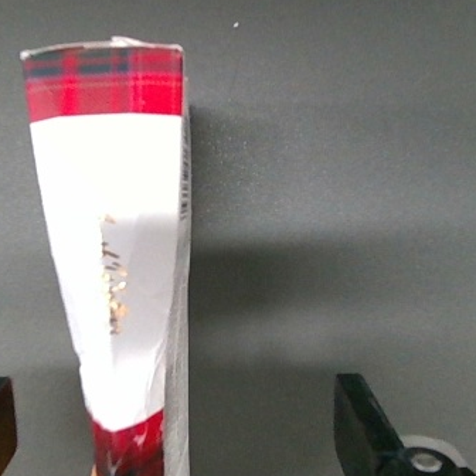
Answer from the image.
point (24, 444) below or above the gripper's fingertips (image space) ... Below.
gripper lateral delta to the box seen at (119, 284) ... Left by 1.1 cm.
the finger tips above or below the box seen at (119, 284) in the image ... Below.
